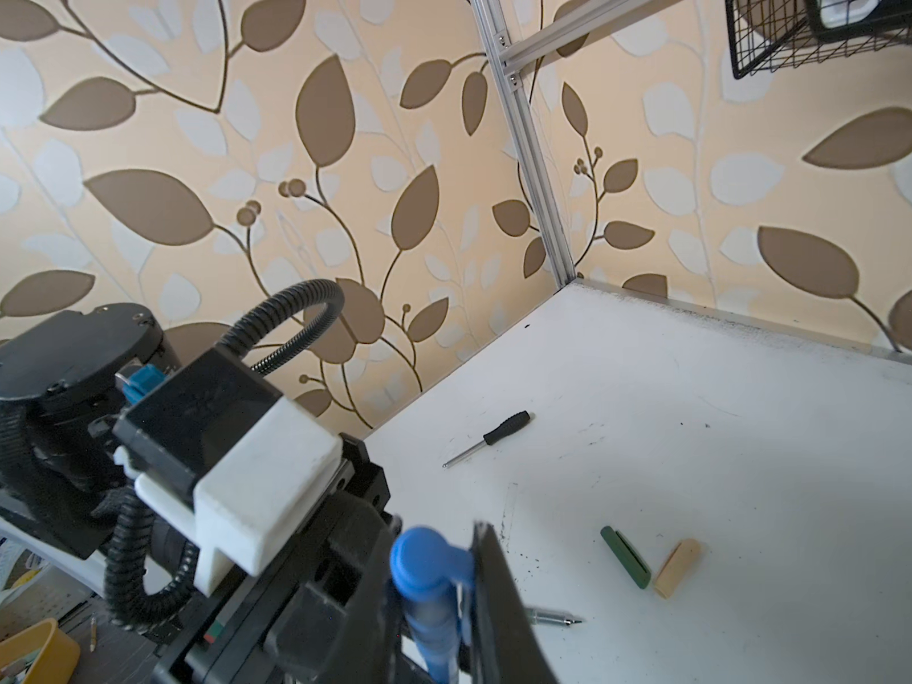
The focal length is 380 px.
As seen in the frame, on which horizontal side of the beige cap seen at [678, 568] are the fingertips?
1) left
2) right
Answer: 1
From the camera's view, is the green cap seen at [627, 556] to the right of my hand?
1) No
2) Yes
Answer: 2
